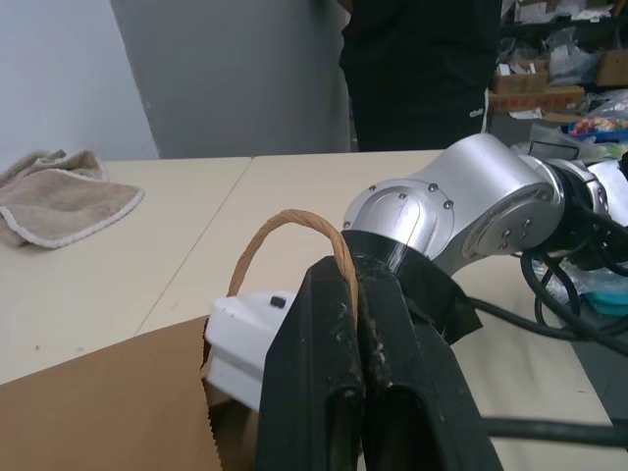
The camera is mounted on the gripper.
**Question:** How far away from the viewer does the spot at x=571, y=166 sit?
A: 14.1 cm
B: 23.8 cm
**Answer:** B: 23.8 cm

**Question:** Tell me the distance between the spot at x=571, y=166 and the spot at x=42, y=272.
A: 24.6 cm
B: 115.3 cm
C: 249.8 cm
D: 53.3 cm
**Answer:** D: 53.3 cm

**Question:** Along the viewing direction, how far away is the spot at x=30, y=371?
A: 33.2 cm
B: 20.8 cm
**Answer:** A: 33.2 cm

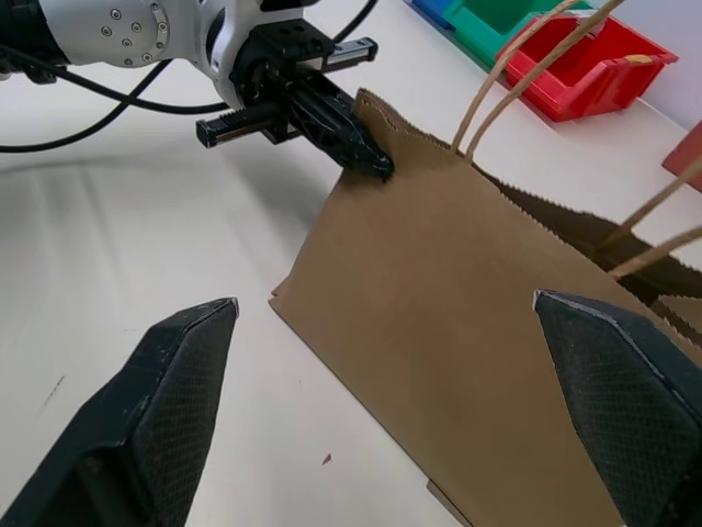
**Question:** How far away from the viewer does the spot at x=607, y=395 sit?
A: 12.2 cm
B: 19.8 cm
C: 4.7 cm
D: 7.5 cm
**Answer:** D: 7.5 cm

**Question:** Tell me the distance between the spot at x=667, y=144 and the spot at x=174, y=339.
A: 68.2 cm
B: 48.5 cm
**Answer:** A: 68.2 cm

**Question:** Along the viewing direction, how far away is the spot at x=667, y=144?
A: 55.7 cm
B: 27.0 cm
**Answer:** A: 55.7 cm

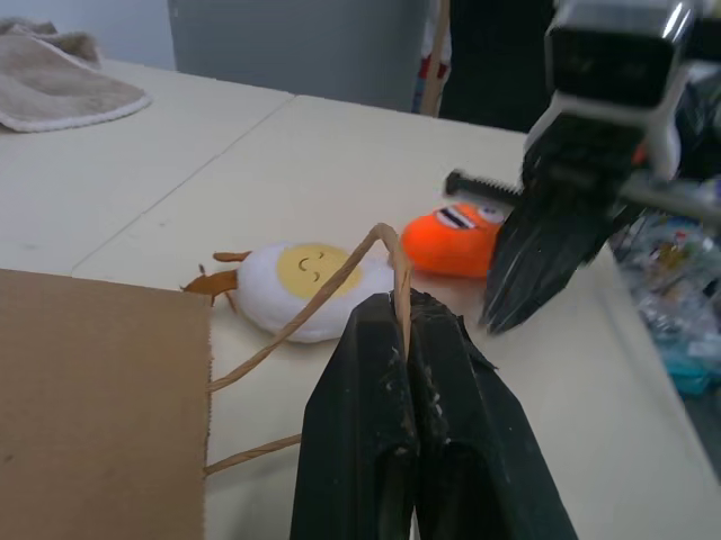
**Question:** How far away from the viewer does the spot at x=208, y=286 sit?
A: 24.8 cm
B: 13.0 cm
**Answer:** A: 24.8 cm

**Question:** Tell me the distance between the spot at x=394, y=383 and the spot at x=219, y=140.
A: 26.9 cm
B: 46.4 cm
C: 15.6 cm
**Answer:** B: 46.4 cm

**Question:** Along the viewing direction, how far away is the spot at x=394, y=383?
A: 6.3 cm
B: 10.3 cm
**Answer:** A: 6.3 cm

